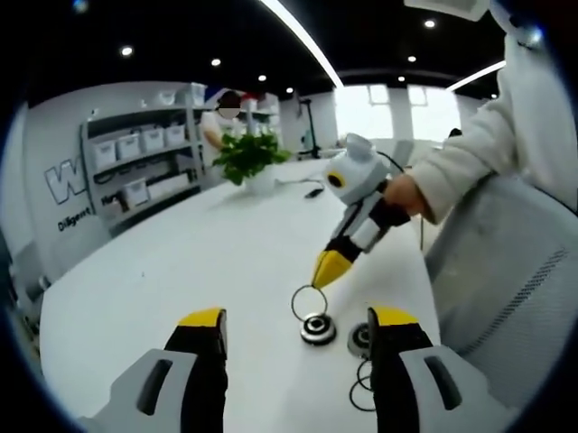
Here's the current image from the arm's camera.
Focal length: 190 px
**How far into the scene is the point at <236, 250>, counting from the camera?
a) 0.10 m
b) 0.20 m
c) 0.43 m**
c) 0.43 m

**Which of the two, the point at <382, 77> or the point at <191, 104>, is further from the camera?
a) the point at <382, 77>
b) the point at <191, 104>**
a) the point at <382, 77>

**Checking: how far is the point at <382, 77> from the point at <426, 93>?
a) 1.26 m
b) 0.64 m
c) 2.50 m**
a) 1.26 m

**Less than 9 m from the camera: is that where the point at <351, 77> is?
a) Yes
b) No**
a) Yes

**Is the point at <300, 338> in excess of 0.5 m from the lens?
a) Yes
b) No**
b) No

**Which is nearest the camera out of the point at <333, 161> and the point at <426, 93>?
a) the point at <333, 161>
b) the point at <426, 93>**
a) the point at <333, 161>

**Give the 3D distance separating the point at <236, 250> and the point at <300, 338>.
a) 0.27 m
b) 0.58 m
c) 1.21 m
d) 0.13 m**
a) 0.27 m

